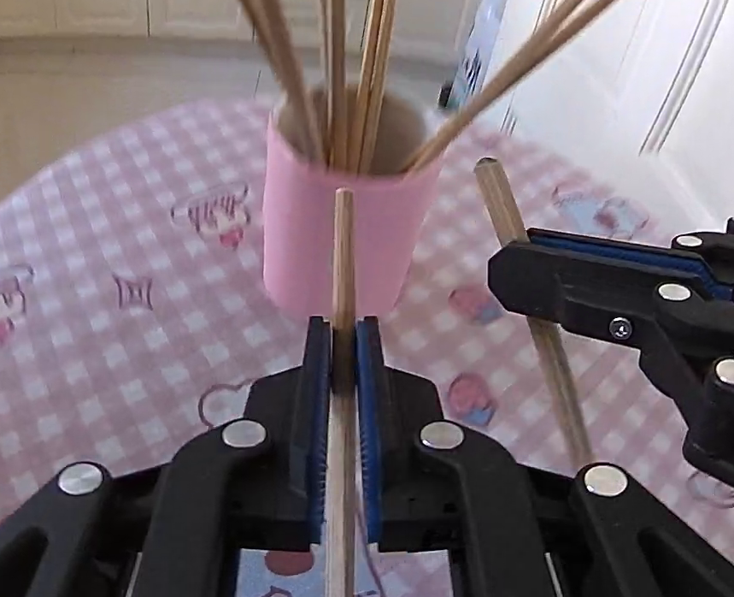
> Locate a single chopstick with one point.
(342, 273)
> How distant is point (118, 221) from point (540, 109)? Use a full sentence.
distance from point (540, 109) to point (118, 221) is roughly 690 millimetres
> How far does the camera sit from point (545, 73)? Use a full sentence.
The range from the camera to point (545, 73) is 748 millimetres.
